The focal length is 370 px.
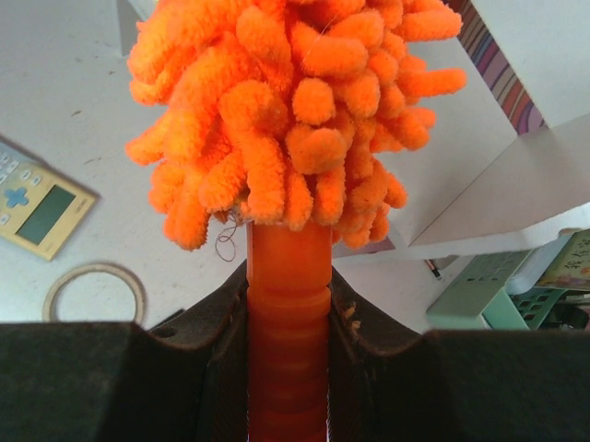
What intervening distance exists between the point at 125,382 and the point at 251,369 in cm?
6.9

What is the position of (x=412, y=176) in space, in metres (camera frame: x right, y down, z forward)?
(0.078, -0.032, 0.240)

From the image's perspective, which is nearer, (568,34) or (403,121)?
(403,121)

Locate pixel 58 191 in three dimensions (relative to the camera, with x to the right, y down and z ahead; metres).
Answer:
(-0.239, -0.034, 0.368)

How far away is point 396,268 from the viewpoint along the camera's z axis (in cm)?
52.3

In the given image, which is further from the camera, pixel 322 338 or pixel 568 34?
pixel 568 34

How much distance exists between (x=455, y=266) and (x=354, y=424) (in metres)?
0.551

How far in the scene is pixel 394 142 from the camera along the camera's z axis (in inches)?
4.19

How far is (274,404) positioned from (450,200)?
198 mm

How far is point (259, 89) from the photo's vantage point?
0.256 ft

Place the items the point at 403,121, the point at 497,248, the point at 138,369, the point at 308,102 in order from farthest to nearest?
the point at 497,248 → the point at 403,121 → the point at 308,102 → the point at 138,369

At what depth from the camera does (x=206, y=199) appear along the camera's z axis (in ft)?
0.264

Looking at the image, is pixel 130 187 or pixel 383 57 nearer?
pixel 383 57

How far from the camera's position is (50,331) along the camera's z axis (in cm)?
3.5

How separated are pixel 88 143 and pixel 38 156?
50 mm

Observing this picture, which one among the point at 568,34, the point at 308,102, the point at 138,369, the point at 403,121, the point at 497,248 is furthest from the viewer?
the point at 568,34

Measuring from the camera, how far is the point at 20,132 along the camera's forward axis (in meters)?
0.376

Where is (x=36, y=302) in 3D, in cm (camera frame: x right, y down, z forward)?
(-25.5, 7.7, 35.8)

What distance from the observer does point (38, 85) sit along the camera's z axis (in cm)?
38.9

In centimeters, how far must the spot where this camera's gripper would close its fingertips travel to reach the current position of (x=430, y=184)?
14.1

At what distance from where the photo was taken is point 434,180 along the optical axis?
0.247 meters

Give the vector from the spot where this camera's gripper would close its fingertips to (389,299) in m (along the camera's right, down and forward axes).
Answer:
(0.135, 0.087, 0.361)

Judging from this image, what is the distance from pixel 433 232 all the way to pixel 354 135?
0.152m

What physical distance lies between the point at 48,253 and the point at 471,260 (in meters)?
0.570

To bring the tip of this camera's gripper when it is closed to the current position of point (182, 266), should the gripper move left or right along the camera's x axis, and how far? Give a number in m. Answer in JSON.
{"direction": "left", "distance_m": 0.125}

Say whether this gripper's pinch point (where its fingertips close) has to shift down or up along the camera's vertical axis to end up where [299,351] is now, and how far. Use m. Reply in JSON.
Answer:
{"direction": "down", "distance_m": 0.017}

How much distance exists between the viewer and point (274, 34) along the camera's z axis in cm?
7.6
